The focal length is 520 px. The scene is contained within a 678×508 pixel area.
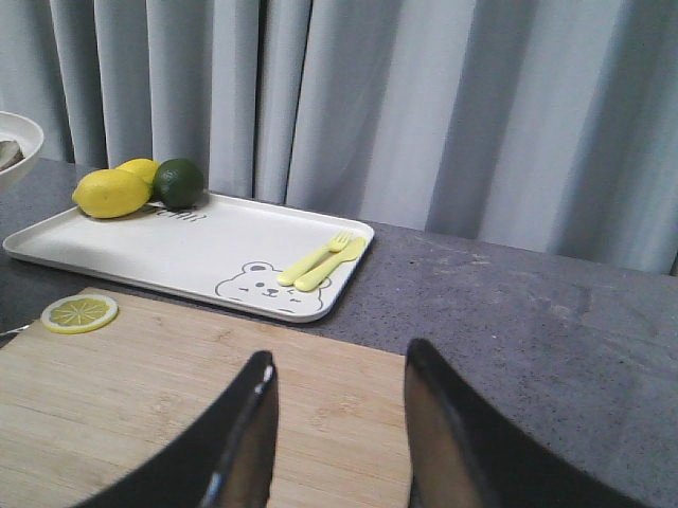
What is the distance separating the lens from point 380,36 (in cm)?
72.8

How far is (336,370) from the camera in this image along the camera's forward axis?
1.364ft

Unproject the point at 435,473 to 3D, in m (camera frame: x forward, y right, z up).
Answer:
(0.086, 0.016, -0.038)

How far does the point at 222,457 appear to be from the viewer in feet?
0.238

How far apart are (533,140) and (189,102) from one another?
1.692ft

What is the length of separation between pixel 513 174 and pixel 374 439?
50.7 cm

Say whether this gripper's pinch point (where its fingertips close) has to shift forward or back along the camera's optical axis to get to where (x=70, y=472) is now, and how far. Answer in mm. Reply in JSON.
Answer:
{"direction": "forward", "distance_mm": 193}

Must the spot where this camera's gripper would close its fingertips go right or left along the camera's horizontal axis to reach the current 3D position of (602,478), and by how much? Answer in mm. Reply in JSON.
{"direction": "right", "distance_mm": 181}

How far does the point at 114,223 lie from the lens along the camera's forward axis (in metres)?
0.659

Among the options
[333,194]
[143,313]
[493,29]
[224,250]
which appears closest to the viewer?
[143,313]

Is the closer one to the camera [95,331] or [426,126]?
[95,331]

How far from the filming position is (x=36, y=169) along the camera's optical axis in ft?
2.688

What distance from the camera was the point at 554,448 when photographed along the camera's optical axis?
0.385m

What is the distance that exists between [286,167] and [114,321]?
15.87 inches

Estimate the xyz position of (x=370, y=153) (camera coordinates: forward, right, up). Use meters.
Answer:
(0.803, 0.053, 0.136)

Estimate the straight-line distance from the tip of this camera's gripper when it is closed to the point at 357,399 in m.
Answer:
0.285

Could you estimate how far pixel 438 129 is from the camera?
72.0cm

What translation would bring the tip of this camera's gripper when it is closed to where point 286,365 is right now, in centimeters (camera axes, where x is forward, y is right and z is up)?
(30.0, -4.2, -6.7)

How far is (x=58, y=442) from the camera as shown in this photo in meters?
0.329

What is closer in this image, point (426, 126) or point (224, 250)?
point (224, 250)

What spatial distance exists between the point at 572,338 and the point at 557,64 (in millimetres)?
354

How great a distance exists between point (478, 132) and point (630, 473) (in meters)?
0.483

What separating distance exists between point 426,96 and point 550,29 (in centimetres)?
17.0

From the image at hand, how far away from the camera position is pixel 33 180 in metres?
0.773

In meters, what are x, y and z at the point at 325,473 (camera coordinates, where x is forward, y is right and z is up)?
(0.322, -0.006, -0.142)

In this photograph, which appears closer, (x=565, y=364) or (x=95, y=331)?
(x=95, y=331)

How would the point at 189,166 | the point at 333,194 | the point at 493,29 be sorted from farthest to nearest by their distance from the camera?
the point at 333,194 → the point at 189,166 → the point at 493,29
